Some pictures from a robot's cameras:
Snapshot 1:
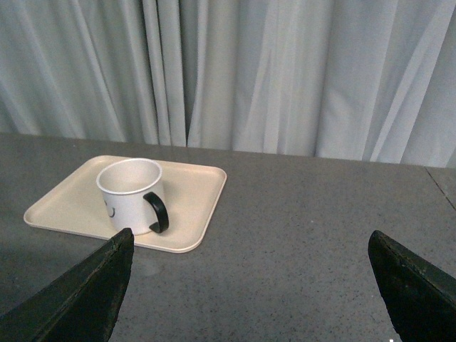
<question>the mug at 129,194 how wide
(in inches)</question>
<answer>The true width of the mug at 129,194 is 3.2 in.</answer>
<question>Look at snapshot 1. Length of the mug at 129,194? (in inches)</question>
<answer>From one end to the other, the mug at 129,194 is roughly 4.7 in.</answer>
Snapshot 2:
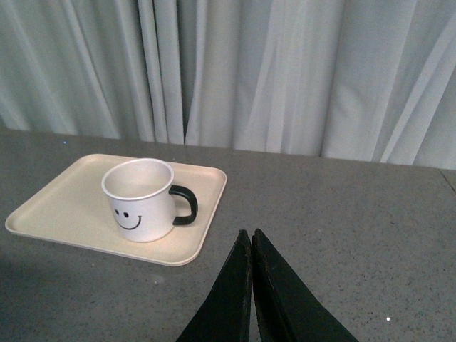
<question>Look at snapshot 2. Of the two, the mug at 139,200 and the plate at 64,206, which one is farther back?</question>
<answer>Between the mug at 139,200 and the plate at 64,206, the greater distance from the camera belongs to the plate.</answer>
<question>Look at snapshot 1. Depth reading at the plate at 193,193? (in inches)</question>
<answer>The camera sees the plate at 193,193 at a depth of 20.6 in.</answer>
